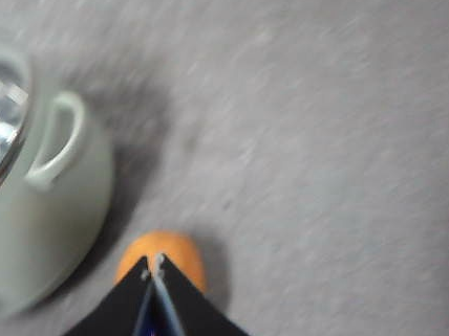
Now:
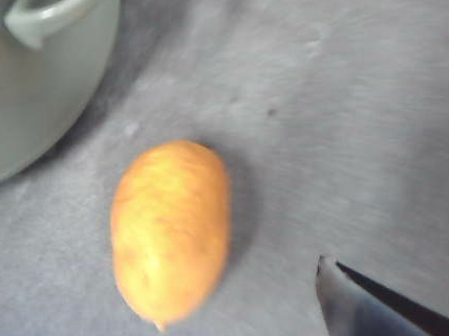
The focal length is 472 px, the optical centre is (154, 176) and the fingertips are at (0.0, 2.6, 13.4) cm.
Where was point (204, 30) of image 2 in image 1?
[173, 165]
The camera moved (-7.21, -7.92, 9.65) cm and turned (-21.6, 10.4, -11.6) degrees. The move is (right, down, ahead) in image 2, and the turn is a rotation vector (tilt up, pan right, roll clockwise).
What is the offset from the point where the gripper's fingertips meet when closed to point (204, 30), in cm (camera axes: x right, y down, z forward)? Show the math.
In image 1: (173, 165)
Lens distortion: small
Corrected for the turn = (173, 165) rotated by (21.6, -10.4, 11.6) degrees = (106, -29)
Parallax in x = 106 - 204 = -98 px
Pixels from centre = 106 - 154 = -48 px
Depth = (focal length × move right - pixels from centre × move ahead) / parallax = (472 × (-7.21) - (-48) × 9.65) / (-98) = (-3403.12 - (-463.2)) / (-98) = -2939.92 / (-98) = 30.0 cm
Right of the camera = (x - centre x) × depth / focal length = (204 - 154) × 30.0 / 472 = 3.2 cm
Down from the camera = (y - centre y) × depth / focal length = (30 - 176) × 30.0 / 472 = -9.3 cm
Offset = (right, down, depth) - fingertips = (3.2, -9.3, 30.0) - (0.0, 2.6, 13.4) = (3.2, -11.9, 16.6) cm
Is that point where the fingertips would close? no
